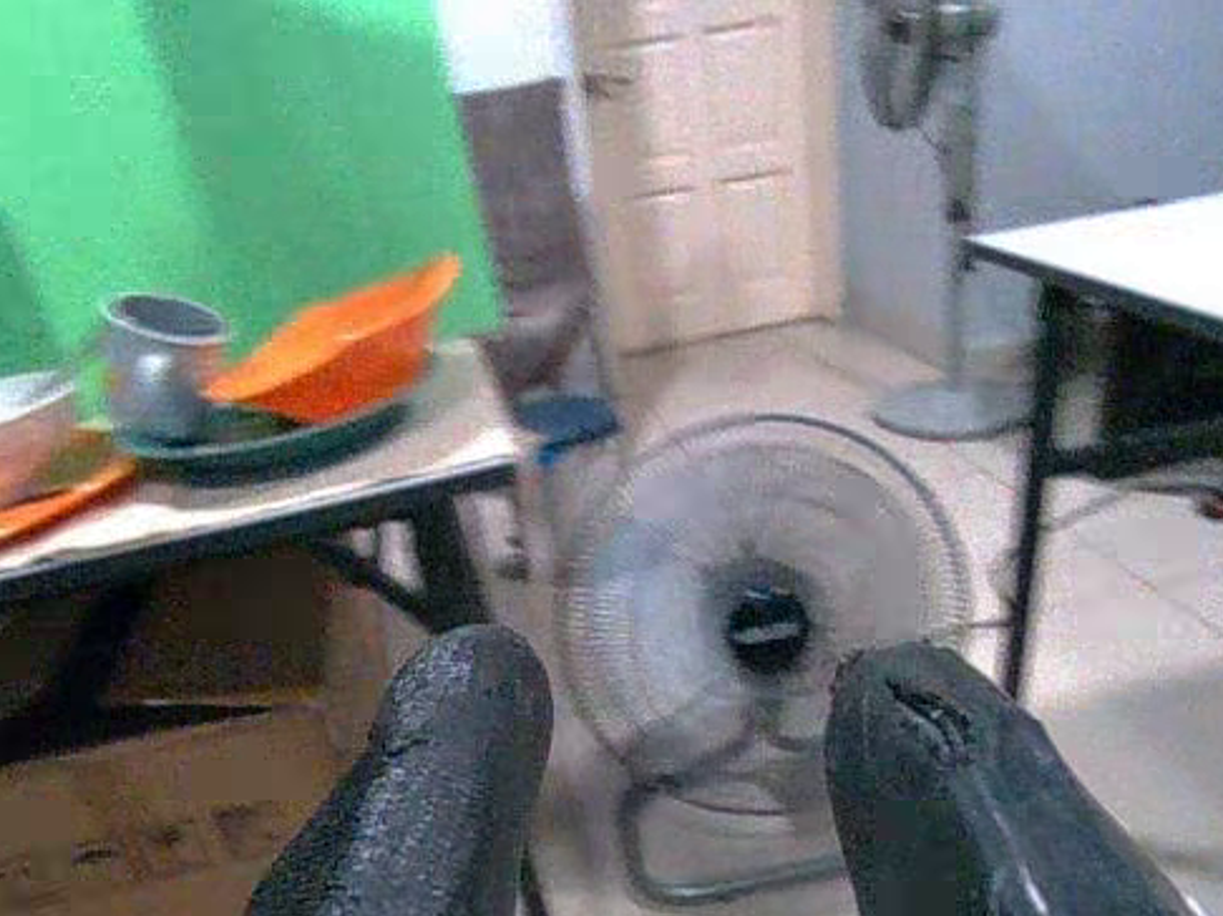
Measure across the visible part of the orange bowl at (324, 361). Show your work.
Physical size ≈ 14.6 cm
Opposite edges: (221, 401), (430, 322)
Size in pixels = √((430 − 221)² + (401 − 322)²) = 223 px
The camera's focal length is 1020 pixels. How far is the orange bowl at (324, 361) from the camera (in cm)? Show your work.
Depth = focal length × physical size ÷ size in pixels = 1020 × 14.6 ÷ 223 = 66.8 cm
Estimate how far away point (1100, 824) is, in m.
0.07
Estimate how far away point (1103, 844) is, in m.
0.06
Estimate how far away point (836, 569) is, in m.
1.11
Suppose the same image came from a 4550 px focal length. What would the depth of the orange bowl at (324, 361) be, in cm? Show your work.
Depth = focal length × physical size ÷ size in pixels = 4550 × 14.6 ÷ 223 = 297.9 cm
